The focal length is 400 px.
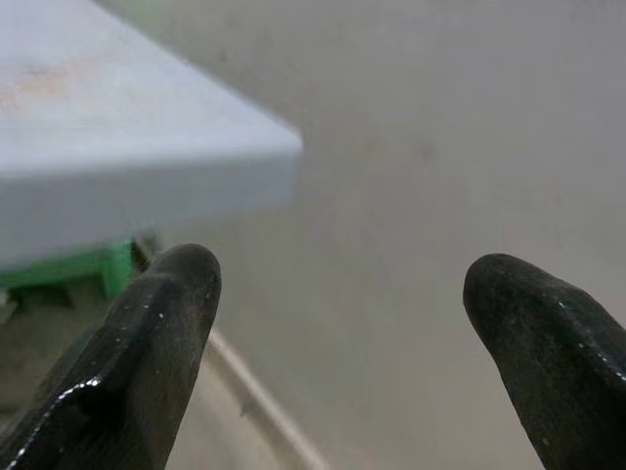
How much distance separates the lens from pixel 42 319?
0.92 meters

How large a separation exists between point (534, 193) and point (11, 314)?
3.494ft

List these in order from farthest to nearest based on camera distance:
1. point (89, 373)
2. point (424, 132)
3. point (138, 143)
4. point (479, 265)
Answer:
1. point (424, 132)
2. point (138, 143)
3. point (479, 265)
4. point (89, 373)

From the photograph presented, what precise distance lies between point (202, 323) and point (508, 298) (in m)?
0.07

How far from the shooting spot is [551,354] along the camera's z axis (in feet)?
0.23

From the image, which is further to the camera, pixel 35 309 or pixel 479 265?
pixel 35 309

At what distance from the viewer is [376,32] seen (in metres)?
0.43

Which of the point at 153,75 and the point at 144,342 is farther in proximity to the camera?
the point at 153,75

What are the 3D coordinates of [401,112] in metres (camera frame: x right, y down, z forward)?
(0.092, -0.134, 0.435)

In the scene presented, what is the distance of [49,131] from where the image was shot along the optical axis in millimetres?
186

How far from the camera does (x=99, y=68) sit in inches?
10.75

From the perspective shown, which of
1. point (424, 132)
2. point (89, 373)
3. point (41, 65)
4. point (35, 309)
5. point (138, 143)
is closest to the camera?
point (89, 373)

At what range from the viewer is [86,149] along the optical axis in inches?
7.11

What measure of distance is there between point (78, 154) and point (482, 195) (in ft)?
1.14

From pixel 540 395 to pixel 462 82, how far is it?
0.37 metres

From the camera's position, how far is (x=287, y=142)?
9.54 inches

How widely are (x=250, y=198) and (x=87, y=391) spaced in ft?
0.62

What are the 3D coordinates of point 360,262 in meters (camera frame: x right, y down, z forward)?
(0.058, 0.037, 0.533)

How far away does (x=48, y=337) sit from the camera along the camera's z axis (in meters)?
0.90

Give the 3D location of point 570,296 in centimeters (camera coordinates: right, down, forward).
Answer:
(4.7, 1.1, 7.3)

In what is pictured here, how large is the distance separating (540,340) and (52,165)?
0.599 feet

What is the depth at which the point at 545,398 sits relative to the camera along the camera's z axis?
0.234ft

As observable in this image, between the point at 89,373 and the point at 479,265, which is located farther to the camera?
the point at 479,265
